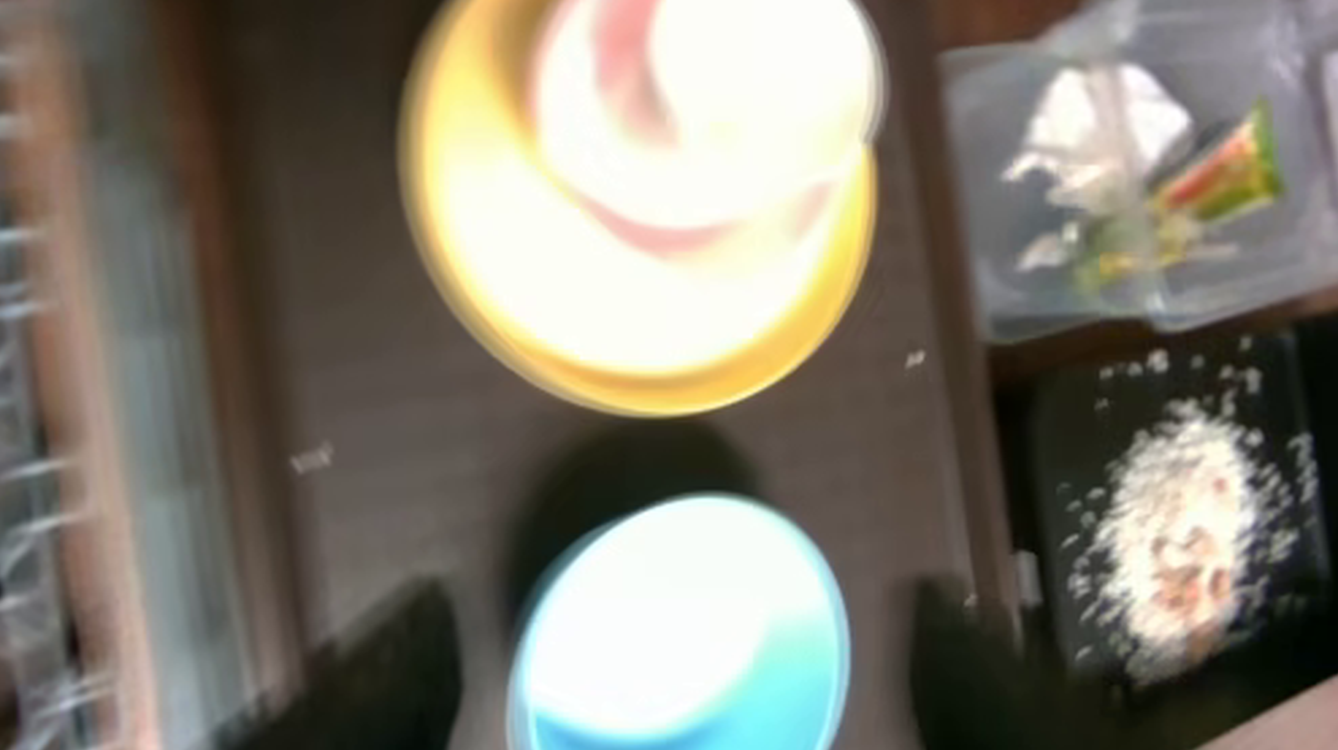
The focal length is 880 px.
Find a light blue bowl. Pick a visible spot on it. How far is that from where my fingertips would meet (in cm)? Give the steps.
Where the fingertips would meet: at (664, 619), depth ≈ 9.5 cm
Light blue bowl: at (681, 670), depth ≈ 33.6 cm
Ahead = object depth − fingertip depth = 33.6 − 9.5 = 24.1 cm
Right of the fingertips ≈ 0.4 cm
Down from the fingertips ≈ 10.5 cm
Distance = √(ahead² + right² + down²) = √(24.1² + 0.4² + 10.5²) = 26.3 cm
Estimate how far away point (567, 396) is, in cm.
32.7
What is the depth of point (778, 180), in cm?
28.6
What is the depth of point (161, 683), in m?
0.25
